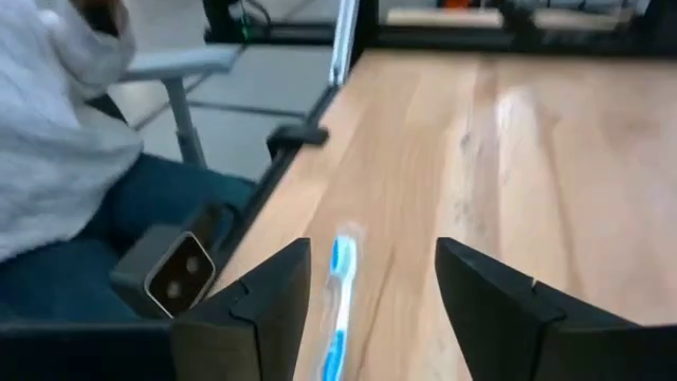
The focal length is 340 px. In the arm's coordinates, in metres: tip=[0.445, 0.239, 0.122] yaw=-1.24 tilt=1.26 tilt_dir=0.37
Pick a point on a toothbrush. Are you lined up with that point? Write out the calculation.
Toothbrush: pixel (344, 252)
Spot straight below the gripper: below the picture
Gap right in the picture ≈ -0.018 m
Gap up in the picture ≈ 0.083 m
Picture right, in the arm's axes = (cos(yaw), sin(yaw)) = (cos(-1.24), sin(-1.24)) = (0.325, -0.946)
Picture up, in the arm's axes = (-sin(yaw), cos(yaw)) = (0.946, 0.325)
Move = gap right · picture right + gap up · picture up = -0.018 · (0.325, -0.946) + 0.083 · (0.946, 0.325) = (0.073, 0.044) m
Target = tip + move = (0.445, 0.239) + (0.073, 0.044) = (0.518, 0.283) m
Distance to move = √(0.073² + 0.044²) = 0.085 m
Lined up (within 0.02 m)? 0.085 ≥ 0.02, so no
